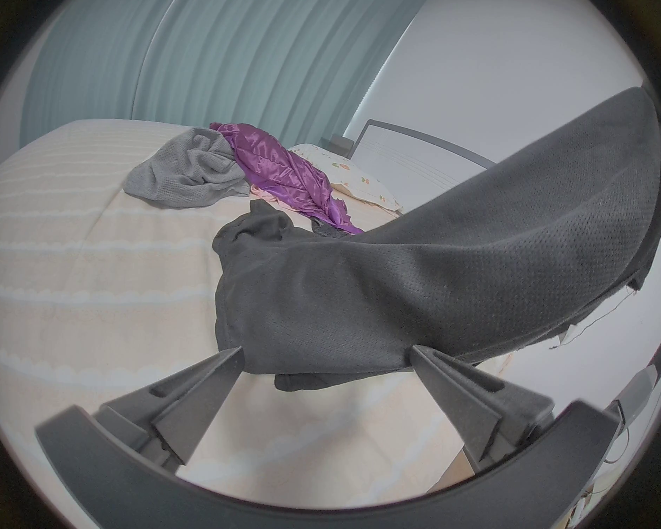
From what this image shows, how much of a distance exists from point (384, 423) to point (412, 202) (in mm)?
897

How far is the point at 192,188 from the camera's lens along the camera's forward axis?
232 mm

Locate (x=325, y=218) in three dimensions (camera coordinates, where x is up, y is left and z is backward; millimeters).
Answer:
(108, 12, -416)

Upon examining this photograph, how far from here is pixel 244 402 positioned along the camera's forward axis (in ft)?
0.371

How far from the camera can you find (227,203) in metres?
0.306

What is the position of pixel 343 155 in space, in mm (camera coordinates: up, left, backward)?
(849, -100, -1292)

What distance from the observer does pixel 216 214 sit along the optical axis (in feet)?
0.869

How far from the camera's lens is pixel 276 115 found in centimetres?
111.7

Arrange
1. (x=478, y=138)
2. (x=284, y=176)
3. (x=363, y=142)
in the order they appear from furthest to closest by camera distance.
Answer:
1. (x=363, y=142)
2. (x=478, y=138)
3. (x=284, y=176)

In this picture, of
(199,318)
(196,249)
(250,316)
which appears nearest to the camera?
(250,316)

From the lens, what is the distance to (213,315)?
154 mm

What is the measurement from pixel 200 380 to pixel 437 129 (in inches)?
45.52

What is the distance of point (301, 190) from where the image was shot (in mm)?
402

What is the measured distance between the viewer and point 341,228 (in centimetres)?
41.8

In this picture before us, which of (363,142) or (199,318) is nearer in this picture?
(199,318)

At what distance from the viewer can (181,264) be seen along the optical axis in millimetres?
172

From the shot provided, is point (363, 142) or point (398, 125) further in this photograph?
point (363, 142)

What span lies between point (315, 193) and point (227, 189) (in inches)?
7.61

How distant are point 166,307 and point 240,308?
0.272 ft

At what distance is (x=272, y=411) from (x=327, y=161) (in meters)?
0.858

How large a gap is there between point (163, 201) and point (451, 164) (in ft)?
3.234

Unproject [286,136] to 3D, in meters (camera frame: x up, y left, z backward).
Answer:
(1.057, 0.359, -1.284)
